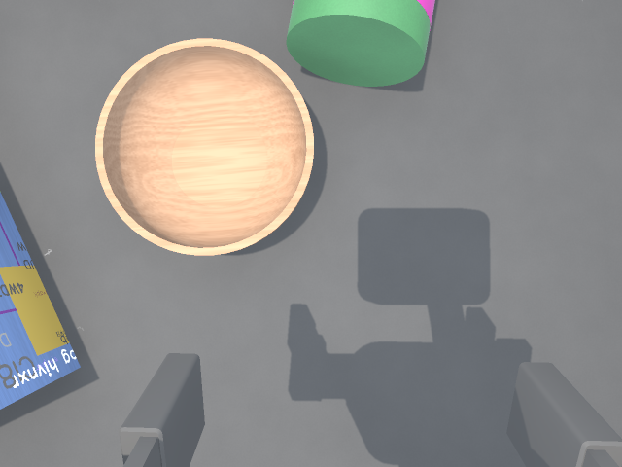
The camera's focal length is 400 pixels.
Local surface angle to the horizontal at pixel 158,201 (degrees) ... 39 degrees
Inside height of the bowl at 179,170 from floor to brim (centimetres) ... 3.0 cm
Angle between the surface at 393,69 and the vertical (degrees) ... 0 degrees
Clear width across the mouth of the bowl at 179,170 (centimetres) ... 9.3 cm
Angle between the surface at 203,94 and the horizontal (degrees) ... 35 degrees
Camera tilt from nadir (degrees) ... 2 degrees
